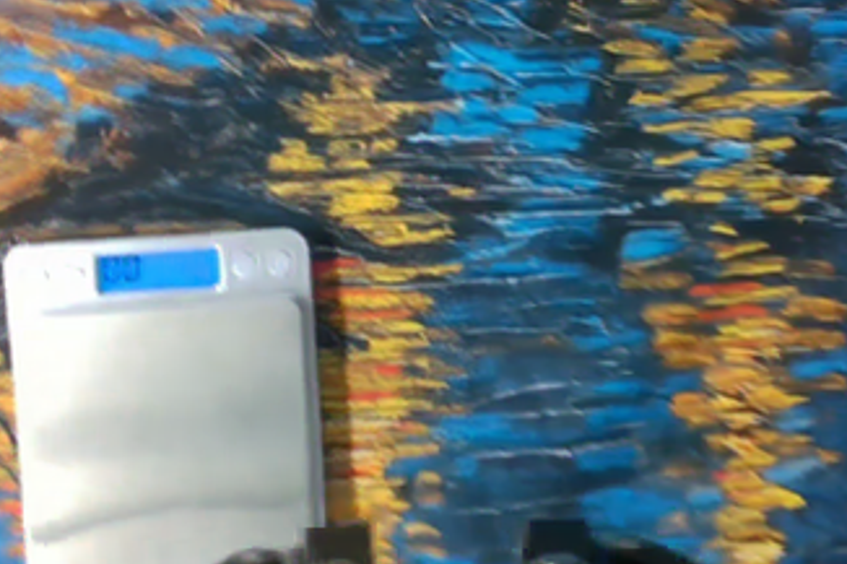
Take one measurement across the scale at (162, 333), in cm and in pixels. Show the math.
Real size ≈ 10.5 cm
Edge pixels: (16, 424), (319, 403)
Apparent size = √((319 - 16)² + (424 - 403)²) = 304 px
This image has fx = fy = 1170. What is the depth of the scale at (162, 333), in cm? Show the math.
Distance = focal length × real size / apparent size = 1170 × 10.5 / 304 = 40.4 cm
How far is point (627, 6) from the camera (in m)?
0.42
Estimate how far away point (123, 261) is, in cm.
41.1
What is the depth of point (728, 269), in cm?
42.2
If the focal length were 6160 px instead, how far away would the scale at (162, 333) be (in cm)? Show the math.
Distance = focal length × real size / apparent size = 6160 × 10.5 / 304 = 212.8 cm
